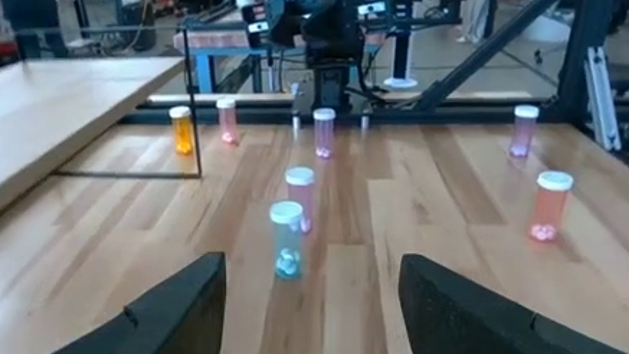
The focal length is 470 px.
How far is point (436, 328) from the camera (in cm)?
8.7
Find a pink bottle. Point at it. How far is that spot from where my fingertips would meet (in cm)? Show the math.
Where the fingertips would meet: pixel (322, 277), depth ≈ 11.0 cm
Pink bottle: pixel (527, 112), depth ≈ 57.9 cm
Forward = object depth - fingertip depth = 57.9 - 11.0 = 46.9 cm
Right of the fingertips ≈ 30.0 cm
Down from the fingertips ≈ -12.2 cm
Distance = sqrt(forward^2 + right^2 + down^2) = sqrt(46.9^2 + 30.0^2 + (-12.2)^2) = 57.0 cm
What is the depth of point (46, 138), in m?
0.291
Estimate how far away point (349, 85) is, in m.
0.742
